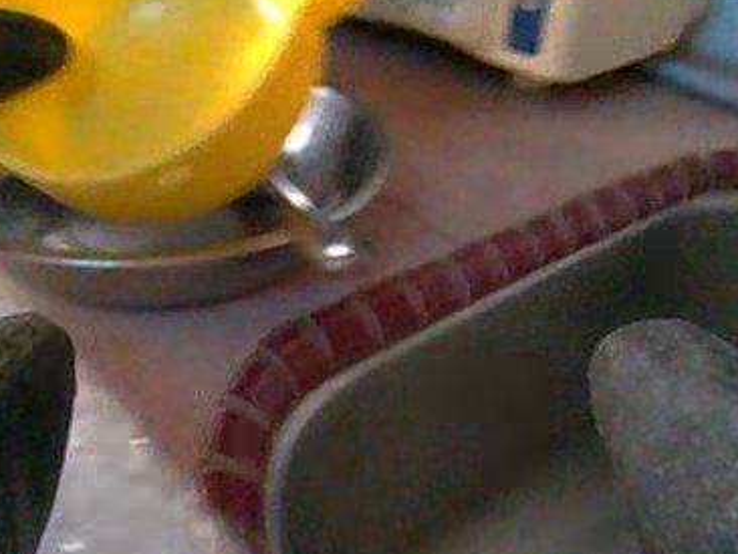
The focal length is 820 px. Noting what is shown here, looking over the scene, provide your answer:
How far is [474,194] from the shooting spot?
325 mm

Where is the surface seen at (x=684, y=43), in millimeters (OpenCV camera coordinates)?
(171, -128, 468)

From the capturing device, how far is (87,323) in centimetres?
23.7

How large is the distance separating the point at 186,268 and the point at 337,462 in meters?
0.08

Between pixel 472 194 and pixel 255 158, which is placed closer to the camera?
pixel 255 158

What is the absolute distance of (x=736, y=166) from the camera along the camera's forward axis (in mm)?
369

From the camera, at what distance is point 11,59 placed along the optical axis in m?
0.24

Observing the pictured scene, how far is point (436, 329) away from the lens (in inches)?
10.81

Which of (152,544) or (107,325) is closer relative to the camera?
(152,544)

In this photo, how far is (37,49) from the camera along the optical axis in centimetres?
24.4

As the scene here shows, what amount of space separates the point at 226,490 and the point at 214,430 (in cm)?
1.8

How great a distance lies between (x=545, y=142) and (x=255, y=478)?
0.22 metres

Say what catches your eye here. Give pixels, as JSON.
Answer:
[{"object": "steel dish", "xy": [152, 238]}]

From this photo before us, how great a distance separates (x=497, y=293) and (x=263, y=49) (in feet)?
0.39

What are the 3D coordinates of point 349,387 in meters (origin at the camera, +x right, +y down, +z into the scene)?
(-0.007, 0.035, 0.253)

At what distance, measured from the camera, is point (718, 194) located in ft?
1.20

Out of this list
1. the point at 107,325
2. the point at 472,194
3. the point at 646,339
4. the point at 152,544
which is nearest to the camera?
the point at 646,339

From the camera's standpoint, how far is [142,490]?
0.13m
